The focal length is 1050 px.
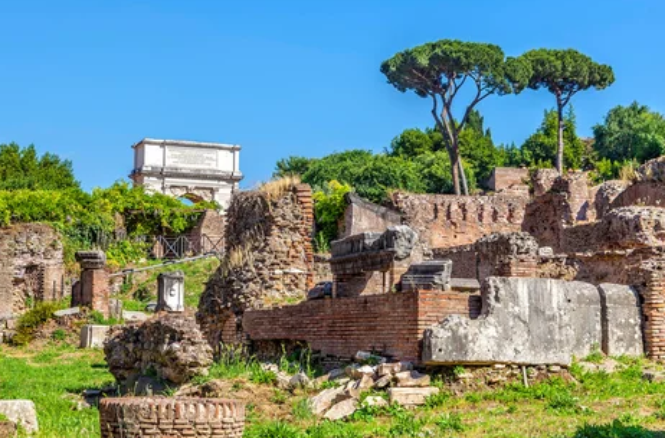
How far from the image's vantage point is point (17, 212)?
33.9 metres

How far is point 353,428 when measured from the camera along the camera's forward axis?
31.5 ft

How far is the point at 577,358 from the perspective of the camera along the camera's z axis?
11870 millimetres

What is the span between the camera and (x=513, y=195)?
122ft

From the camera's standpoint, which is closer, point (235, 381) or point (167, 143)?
point (235, 381)

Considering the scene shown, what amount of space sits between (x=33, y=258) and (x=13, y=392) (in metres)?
15.8

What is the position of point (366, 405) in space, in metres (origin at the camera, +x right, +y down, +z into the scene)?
(0.34, 1.85, 10.41)

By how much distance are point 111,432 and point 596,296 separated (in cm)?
629

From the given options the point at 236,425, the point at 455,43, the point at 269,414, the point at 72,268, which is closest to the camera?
the point at 236,425

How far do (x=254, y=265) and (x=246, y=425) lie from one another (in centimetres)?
564

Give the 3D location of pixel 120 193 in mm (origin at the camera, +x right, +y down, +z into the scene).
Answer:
(-7747, -922, 38479)

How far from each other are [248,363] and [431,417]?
414 cm

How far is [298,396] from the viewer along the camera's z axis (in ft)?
36.9

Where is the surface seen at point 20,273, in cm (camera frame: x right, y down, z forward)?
(-843, 146, 2863)

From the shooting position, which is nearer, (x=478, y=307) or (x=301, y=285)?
(x=478, y=307)

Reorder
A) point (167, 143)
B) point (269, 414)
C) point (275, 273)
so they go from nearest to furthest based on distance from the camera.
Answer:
point (269, 414) < point (275, 273) < point (167, 143)

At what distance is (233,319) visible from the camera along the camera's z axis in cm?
1505

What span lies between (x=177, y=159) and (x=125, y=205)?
25.2 metres

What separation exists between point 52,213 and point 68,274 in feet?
18.4

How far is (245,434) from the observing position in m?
9.19

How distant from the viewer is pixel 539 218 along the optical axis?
2867 centimetres

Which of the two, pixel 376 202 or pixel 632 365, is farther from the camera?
pixel 376 202

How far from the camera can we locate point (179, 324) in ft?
41.8
